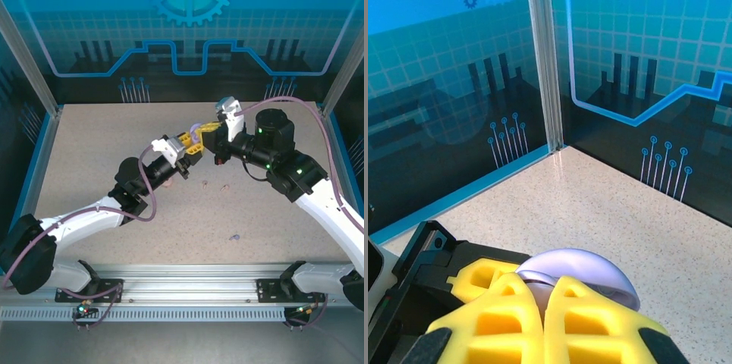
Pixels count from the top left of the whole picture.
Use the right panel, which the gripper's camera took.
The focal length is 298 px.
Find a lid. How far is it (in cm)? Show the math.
Position in the image: (588, 271)
Edge pixels: (529, 258), (632, 286)
Apparent size = √((632 - 529)² + (286 - 258)²) = 107 px
Actual size ≈ 3.8 cm
Depth = focal length × actual size / apparent size = 298 × 3.8 / 107 = 10.6 cm
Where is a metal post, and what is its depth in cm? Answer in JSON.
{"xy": [546, 76], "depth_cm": 83.0}
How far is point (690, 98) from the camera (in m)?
0.56
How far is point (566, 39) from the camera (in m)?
0.75
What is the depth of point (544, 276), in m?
0.10
